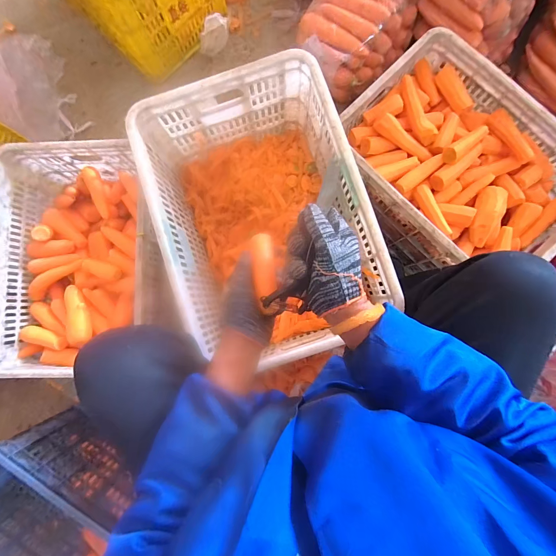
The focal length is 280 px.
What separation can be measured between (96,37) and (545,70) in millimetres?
1469

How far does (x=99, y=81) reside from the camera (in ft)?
3.287

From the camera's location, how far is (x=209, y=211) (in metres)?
0.855

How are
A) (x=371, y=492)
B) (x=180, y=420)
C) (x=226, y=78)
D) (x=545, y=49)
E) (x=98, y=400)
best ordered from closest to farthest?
(x=371, y=492)
(x=180, y=420)
(x=98, y=400)
(x=226, y=78)
(x=545, y=49)

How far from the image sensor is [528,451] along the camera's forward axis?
251 millimetres

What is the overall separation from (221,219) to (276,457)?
711 millimetres

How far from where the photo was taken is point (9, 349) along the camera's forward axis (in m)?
0.673

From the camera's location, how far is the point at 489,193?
0.645 m

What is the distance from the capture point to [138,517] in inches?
11.92

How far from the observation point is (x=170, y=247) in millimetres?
596

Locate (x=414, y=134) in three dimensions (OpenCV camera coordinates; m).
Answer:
(0.326, -0.342, 0.675)

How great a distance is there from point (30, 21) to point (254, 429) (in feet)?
5.087

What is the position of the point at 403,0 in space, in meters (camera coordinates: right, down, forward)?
(0.318, -0.705, 0.721)

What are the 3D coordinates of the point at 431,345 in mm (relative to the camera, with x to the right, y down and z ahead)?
(175, 77, 323)

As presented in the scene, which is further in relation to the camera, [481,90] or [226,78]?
[481,90]

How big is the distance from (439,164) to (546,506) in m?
0.653

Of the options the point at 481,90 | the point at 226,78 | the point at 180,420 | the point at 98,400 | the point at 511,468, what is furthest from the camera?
the point at 481,90

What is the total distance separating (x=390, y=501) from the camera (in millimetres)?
180

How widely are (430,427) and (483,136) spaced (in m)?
0.698

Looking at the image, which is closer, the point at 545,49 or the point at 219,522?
the point at 219,522

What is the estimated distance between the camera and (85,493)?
67.1 centimetres

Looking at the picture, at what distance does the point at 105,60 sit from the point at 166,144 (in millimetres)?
604
